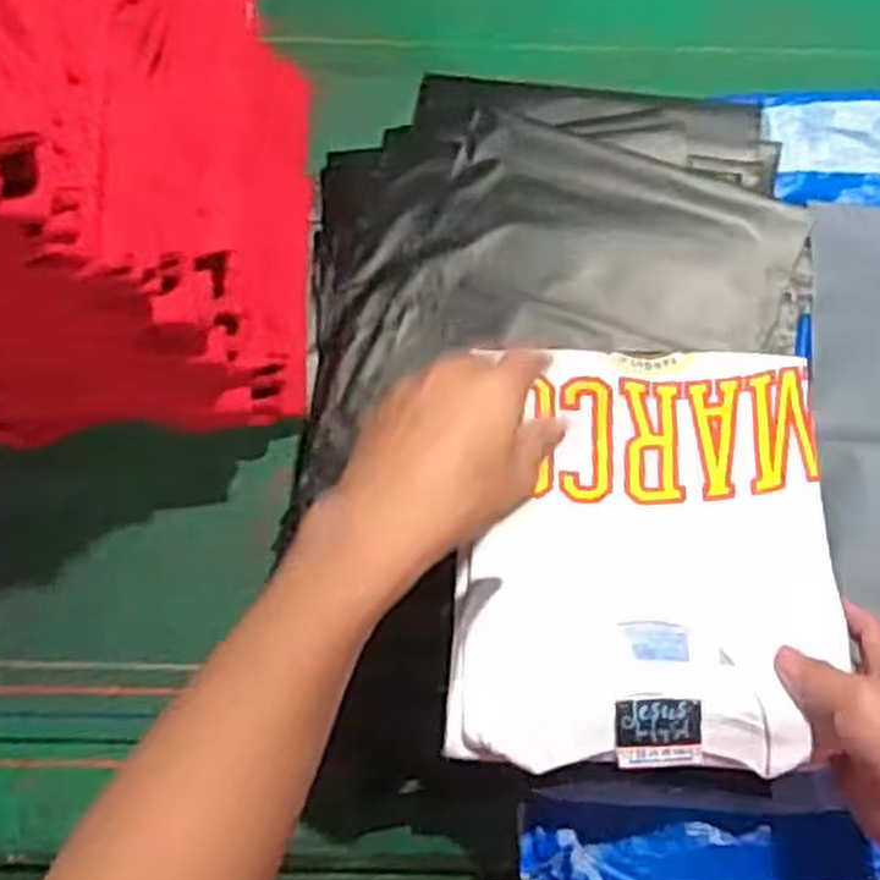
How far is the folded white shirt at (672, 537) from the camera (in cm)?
59.8
